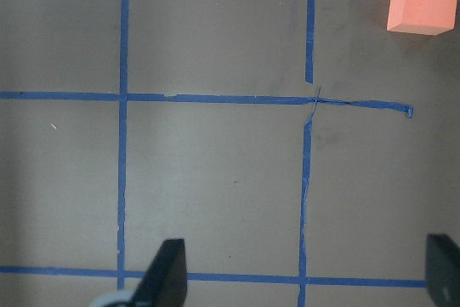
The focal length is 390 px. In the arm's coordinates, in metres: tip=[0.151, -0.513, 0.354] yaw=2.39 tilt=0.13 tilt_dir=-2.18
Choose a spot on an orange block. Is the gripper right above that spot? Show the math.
Orange block: pixel (424, 2)
Spot straight below the gripper: (291, 154)
Offset right in the picture ≈ 0.154 m
Offset up in the picture ≈ 0.175 m
Picture right, in the arm's axes = (cos(yaw), sin(yaw)) = (cos(2.39), sin(2.39)) = (-0.731, 0.683)
Picture up, in the arm's axes = (-sin(yaw), cos(yaw)) = (-0.683, -0.731)
Move = offset right × picture right + offset up × picture up = 0.154 × (-0.731, 0.683) + 0.175 × (-0.683, -0.731) = (-0.232, -0.023) m
Goal = tip + move = (0.151, -0.513) + (-0.232, -0.023) = (-0.081, -0.536) m
Distance to move = √((-0.232)² + (-0.023)²) = 0.233 m
Lined up (within 0.02 m)? 0.233 ≥ 0.02, so no
